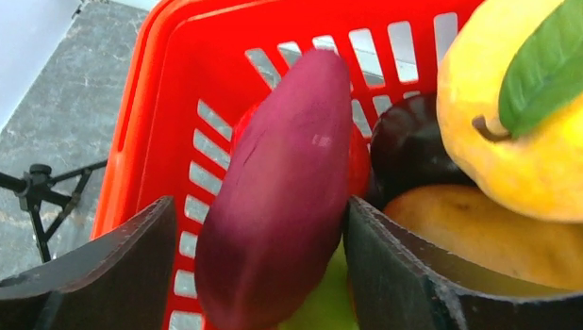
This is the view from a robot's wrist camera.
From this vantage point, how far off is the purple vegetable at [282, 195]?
That's 12.3 cm.
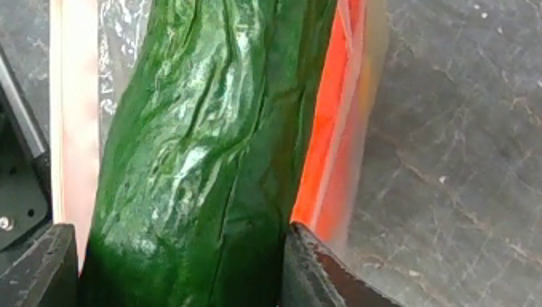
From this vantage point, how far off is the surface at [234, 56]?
That's 12.9 cm.
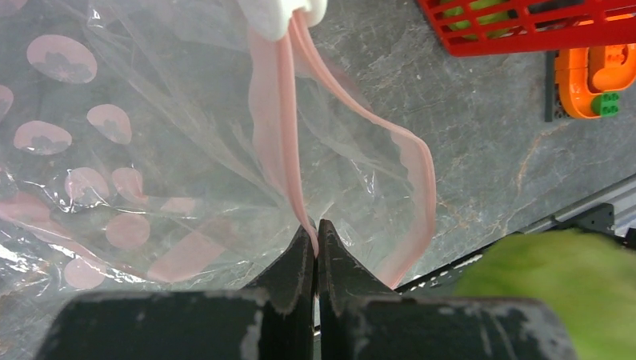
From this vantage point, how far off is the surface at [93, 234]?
That's 27.8 cm.
